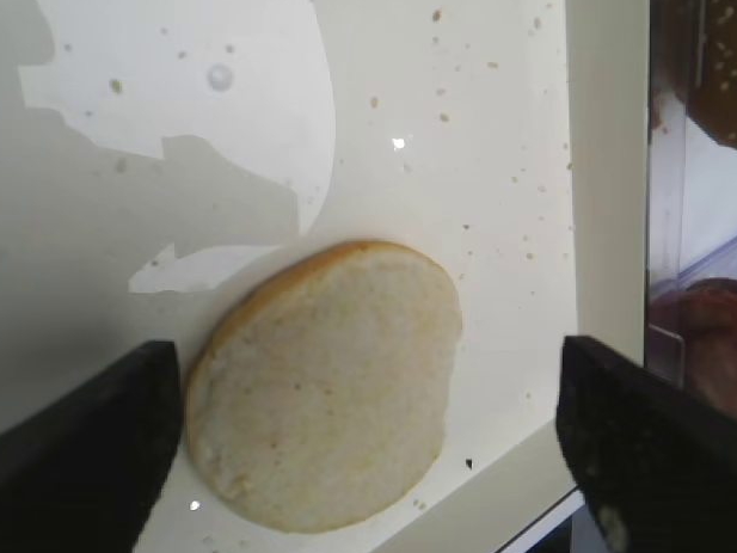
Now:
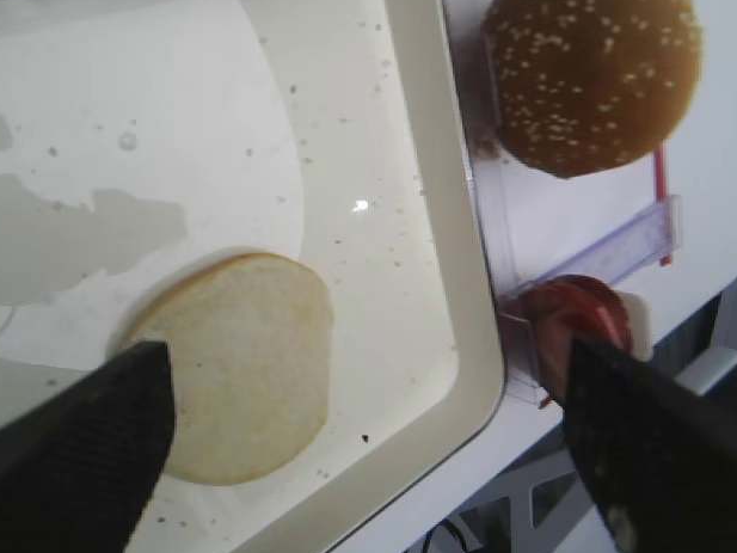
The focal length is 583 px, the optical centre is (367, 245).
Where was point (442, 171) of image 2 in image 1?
[605, 139]
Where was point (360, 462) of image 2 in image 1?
[459, 490]
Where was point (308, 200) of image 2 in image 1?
[439, 170]
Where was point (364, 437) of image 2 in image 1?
[468, 462]
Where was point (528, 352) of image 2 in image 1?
[676, 372]
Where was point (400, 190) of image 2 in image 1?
[546, 162]
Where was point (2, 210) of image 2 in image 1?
[47, 171]
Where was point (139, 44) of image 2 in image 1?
out of view
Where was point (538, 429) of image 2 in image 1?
hidden
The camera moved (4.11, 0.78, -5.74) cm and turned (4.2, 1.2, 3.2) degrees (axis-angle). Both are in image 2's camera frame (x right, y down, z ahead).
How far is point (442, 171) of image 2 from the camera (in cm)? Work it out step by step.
In image 1: (605, 139)
Lens distortion: small
Corrected for the turn = (605, 139) rotated by (-4.2, -1.2, -3.2) degrees = (583, 171)
Parallax in x = 583 - 442 = 141 px
Pixels from centre = 583 - 367 = 216 px
Depth = (focal length × move right - pixels from centre × move ahead) / parallax = (583 × 4.11 - 216 × (-5.74)) / 141 = (2396.13 - (-1239.84)) / 141 = 3635.97 / 141 = 25.8 cm
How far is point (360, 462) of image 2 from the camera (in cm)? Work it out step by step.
In image 1: (459, 490)
Lens distortion: small
Corrected for the turn = (459, 490) rotated by (-4.2, -1.2, -3.2) degrees = (465, 536)
Parallax in x = 465 - 360 = 105 px
Pixels from centre = 465 - 367 = 98 px
Depth = (focal length × move right - pixels from centre × move ahead) / parallax = (583 × 4.11 - 98 × (-5.74)) / 105 = (2396.13 - (-562.52)) / 105 = 2958.65 / 105 = 28.2 cm
